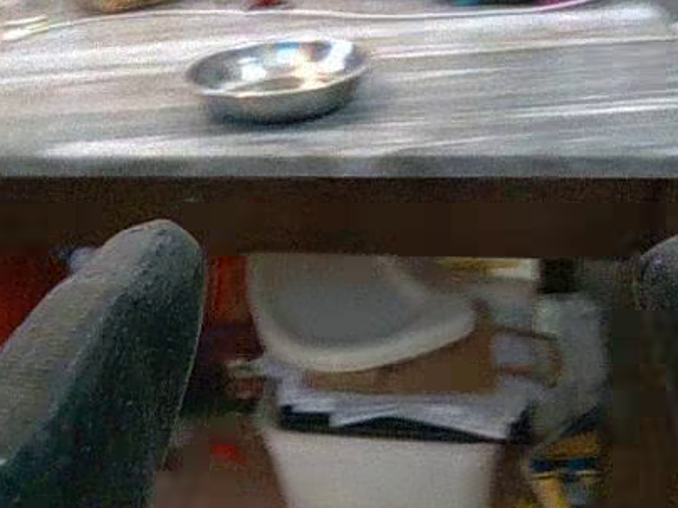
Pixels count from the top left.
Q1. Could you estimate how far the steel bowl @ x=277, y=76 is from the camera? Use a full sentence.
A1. By my estimate, the steel bowl @ x=277, y=76 is 50.0 cm from the camera.

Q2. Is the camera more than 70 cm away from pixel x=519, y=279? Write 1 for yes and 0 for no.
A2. 1

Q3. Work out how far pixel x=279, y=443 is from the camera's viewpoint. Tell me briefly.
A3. The camera's distance to pixel x=279, y=443 comes out to 88.0 cm.

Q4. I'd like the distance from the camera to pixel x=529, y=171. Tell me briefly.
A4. Looking through the camera, pixel x=529, y=171 is about 38.1 cm away.

